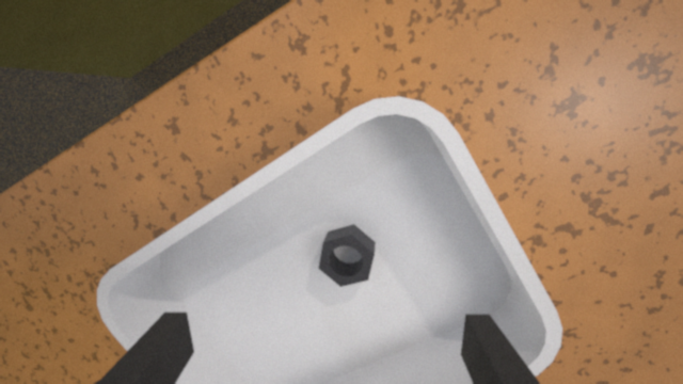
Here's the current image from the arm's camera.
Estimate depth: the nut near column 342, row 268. 20 cm
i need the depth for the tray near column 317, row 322 23 cm
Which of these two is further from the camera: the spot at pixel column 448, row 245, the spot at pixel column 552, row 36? the spot at pixel column 448, row 245
